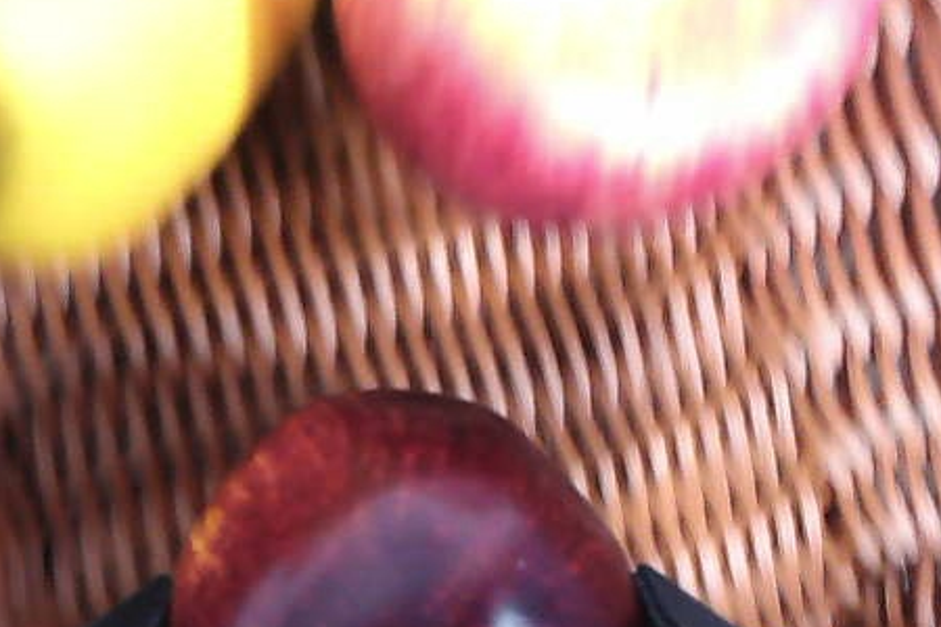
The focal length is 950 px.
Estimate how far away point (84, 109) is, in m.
0.099
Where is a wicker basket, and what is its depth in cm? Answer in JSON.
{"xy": [799, 389], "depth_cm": 16.8}
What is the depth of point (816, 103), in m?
0.110
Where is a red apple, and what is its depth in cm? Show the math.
Position in the image: (594, 44)
Endpoints: (341, 45), (870, 45)
Apparent span = 870 - 341 = 529 px
True span ~ 6.3 cm
Distance from the camera = focal length * true span / apparent span = 950 * 6.3 / 529 = 11.3 cm
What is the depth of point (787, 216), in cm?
16.2
